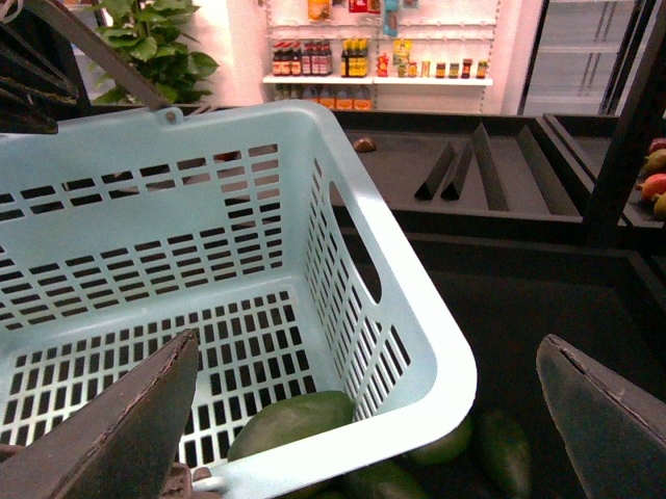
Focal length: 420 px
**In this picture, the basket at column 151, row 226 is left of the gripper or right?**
left

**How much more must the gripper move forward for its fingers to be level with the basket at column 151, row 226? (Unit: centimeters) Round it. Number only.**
26

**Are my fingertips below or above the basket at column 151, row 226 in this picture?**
below

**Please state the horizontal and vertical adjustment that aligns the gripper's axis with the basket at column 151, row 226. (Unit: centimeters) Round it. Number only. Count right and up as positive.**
(-17, -9)

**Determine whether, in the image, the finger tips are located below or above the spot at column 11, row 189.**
below

